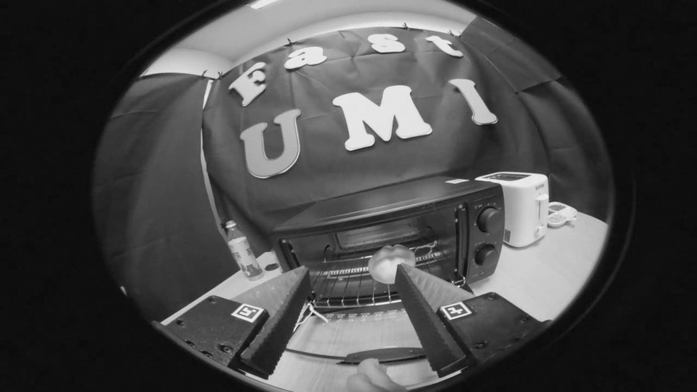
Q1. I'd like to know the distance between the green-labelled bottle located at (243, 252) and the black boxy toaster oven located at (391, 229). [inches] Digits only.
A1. 16

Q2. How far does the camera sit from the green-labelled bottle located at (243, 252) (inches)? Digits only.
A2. 16

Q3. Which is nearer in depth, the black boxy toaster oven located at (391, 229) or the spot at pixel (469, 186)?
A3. spot at pixel (469, 186)

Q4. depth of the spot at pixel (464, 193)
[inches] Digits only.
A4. 7

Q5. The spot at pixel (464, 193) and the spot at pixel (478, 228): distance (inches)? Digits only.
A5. 2

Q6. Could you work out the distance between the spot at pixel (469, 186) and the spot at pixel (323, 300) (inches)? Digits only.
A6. 11

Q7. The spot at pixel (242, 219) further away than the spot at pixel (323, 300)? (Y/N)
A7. Y

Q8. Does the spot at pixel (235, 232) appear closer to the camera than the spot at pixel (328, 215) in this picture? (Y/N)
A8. N

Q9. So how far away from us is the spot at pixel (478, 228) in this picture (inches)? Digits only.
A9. 7

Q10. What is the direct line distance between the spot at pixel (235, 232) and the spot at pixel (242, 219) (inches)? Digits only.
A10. 13

